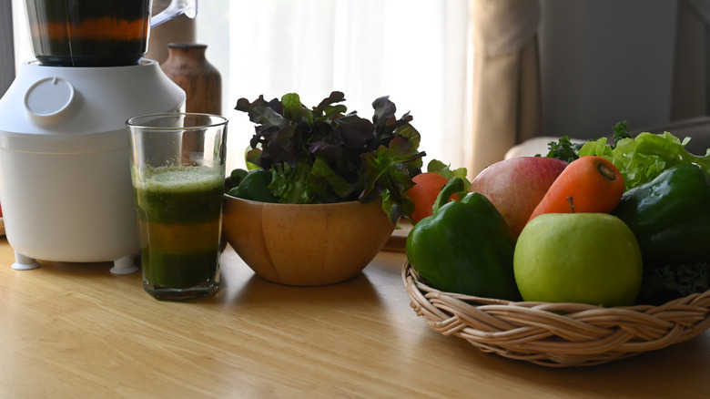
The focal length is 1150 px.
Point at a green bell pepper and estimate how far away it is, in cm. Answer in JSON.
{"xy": [464, 247], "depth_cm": 81.3}
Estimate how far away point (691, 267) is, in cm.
80.4
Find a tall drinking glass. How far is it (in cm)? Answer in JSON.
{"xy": [179, 201], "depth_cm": 88.7}
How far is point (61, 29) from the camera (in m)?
0.958
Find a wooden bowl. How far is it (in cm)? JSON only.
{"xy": [306, 238], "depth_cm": 90.9}
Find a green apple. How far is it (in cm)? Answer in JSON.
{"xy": [578, 260], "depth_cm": 76.4}
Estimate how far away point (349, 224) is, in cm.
91.3
